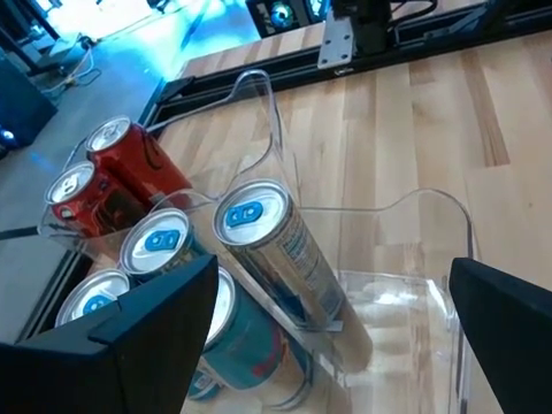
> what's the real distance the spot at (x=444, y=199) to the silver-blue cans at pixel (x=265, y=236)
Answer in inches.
8.4
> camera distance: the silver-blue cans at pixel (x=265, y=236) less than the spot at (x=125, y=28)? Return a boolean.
True
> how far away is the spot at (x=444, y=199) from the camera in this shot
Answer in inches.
13.7
